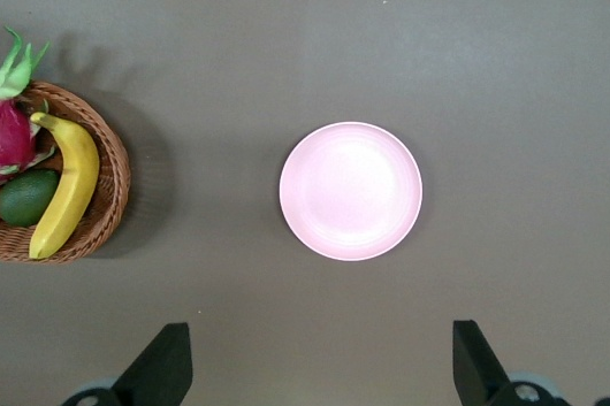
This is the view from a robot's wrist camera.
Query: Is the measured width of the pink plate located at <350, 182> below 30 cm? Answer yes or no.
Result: Yes
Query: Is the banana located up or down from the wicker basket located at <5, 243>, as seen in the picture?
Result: Up
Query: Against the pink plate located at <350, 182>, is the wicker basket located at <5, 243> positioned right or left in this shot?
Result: Left
